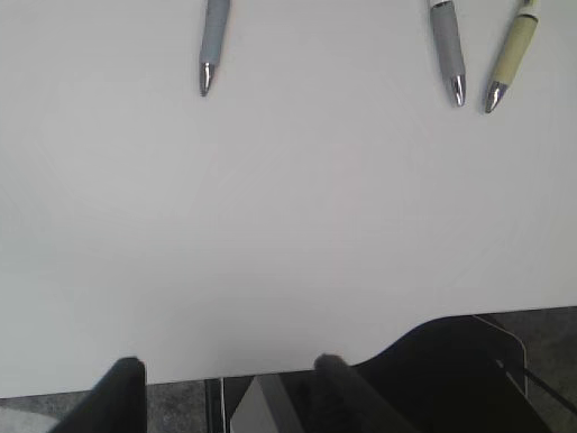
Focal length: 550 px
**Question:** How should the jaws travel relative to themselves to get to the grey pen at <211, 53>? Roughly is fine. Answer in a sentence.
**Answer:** It needs 1 cm left, 7 cm up and 21 cm forward.

